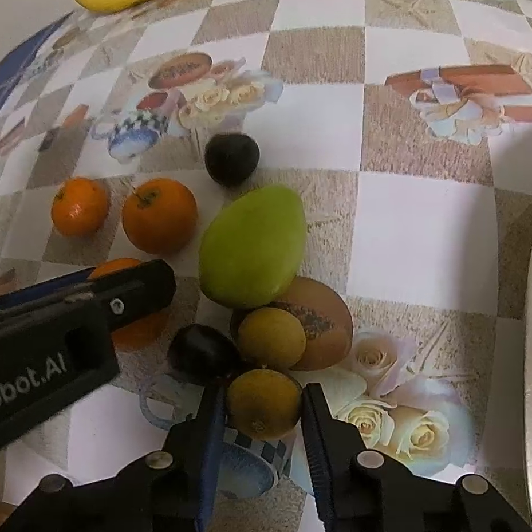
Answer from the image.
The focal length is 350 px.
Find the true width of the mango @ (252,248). 39 mm
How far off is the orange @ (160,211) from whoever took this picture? 145 mm
